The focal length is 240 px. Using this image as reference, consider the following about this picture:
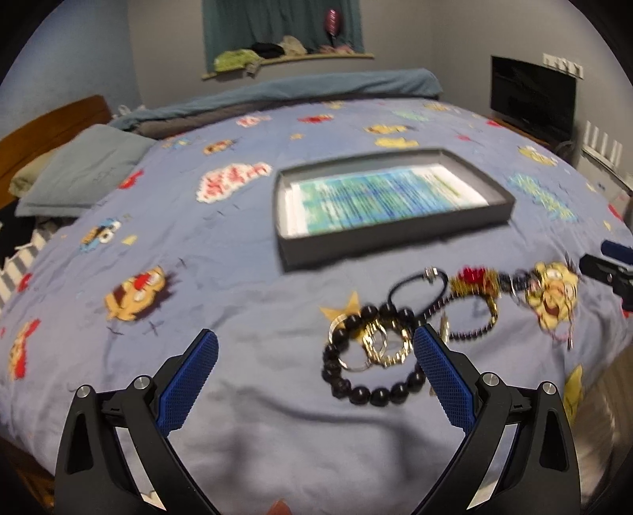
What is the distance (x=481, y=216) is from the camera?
0.23 m

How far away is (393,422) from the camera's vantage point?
136 mm

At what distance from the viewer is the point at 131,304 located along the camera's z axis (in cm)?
22.6

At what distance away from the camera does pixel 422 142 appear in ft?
1.60

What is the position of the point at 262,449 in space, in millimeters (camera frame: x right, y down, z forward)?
(-38, 130, 130)

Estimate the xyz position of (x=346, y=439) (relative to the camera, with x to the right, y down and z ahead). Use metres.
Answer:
(0.020, 0.120, 0.132)

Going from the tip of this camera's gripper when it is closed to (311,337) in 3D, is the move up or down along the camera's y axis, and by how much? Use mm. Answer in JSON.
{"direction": "down", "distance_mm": 26}

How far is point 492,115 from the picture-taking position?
1212 mm

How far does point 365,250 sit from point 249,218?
17.7 cm

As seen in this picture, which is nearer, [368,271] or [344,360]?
[344,360]

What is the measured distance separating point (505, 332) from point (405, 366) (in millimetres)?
101

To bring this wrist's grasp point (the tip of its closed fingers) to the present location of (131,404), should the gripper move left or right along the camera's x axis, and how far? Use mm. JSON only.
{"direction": "left", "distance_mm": 57}

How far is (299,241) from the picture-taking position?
0.22m

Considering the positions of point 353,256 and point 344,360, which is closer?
point 344,360

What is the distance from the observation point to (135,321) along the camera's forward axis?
0.21 m

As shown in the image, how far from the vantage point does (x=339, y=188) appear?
1.176ft

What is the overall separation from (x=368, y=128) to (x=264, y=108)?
68.6 centimetres

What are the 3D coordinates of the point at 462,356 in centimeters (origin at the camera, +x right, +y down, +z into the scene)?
(5.6, 3.7, 7.7)

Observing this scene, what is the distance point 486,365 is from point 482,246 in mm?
135

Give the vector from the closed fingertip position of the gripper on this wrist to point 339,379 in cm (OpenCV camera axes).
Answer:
(1.7, 4.9, 2.9)

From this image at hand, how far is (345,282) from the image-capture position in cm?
22.2

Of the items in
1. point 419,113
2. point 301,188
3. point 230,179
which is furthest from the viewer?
point 419,113

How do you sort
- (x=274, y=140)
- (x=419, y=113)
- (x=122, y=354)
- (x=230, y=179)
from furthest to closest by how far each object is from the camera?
(x=419, y=113) → (x=274, y=140) → (x=230, y=179) → (x=122, y=354)

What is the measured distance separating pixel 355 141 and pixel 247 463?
0.59 m

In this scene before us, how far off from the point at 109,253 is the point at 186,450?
0.36 m

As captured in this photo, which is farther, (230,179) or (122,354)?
(230,179)

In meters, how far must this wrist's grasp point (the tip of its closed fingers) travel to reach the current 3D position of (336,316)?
0.07
